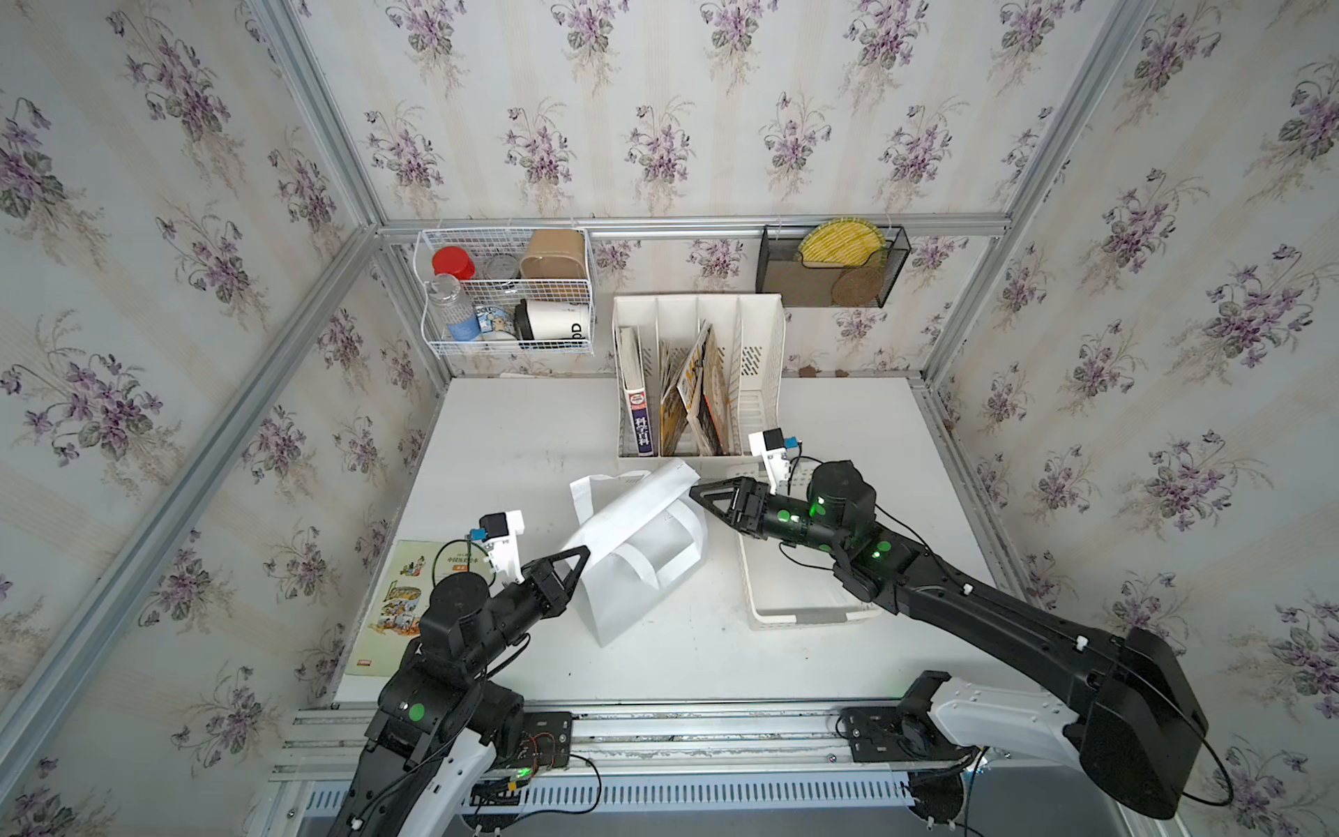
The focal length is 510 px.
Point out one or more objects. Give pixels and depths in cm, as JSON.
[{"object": "colourful history book in organizer", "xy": [714, 419], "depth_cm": 96.3}, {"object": "red lidded jar", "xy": [455, 260], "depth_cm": 93.0}, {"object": "white black cup", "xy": [537, 320], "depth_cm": 95.1}, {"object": "clear plastic bottle", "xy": [454, 313], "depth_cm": 92.9}, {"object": "brown woven round coaster", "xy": [851, 287], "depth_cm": 98.8}]
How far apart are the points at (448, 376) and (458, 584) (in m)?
0.822
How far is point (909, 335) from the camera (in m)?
1.192
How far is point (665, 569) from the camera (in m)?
0.723
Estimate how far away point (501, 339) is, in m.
0.959
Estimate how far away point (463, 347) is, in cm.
96.8
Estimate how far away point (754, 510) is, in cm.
63.0
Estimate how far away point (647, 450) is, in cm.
98.5
